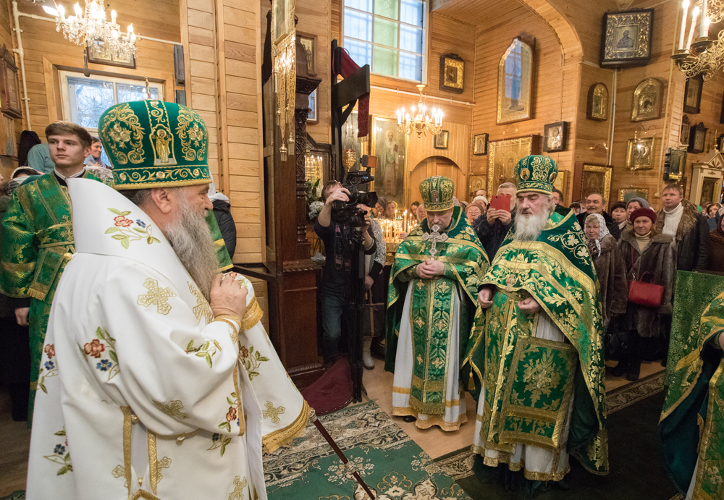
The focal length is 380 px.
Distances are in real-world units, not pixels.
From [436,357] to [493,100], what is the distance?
1038 centimetres

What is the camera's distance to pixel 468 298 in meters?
3.02

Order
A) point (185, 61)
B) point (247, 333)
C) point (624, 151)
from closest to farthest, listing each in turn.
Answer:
point (247, 333), point (185, 61), point (624, 151)

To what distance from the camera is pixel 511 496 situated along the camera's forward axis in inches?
90.7

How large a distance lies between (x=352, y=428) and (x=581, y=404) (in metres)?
1.63

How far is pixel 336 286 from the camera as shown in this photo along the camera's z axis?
12.4 feet

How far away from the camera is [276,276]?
3.43 meters

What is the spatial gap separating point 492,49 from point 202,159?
1233 centimetres

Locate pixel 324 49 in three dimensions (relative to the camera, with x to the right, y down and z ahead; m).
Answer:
(-0.45, -2.40, 4.59)

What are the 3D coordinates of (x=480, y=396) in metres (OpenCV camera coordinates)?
(0.79, 0.97, 2.54)

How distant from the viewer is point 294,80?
9.44ft

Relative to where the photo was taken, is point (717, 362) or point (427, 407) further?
point (427, 407)

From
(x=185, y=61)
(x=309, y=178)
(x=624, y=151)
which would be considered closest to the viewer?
(x=185, y=61)

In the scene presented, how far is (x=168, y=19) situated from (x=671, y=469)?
262 inches

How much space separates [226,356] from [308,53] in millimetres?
4309

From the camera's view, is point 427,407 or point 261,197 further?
point 261,197

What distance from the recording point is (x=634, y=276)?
4.22 meters

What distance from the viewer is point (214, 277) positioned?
4.23 feet

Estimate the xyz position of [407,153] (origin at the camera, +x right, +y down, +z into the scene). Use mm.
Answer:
(1284, -2733, 10859)

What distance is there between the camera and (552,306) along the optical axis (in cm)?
217

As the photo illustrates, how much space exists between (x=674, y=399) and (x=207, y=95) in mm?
4028

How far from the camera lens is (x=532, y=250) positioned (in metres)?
2.33

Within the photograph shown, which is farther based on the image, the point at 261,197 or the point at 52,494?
the point at 261,197
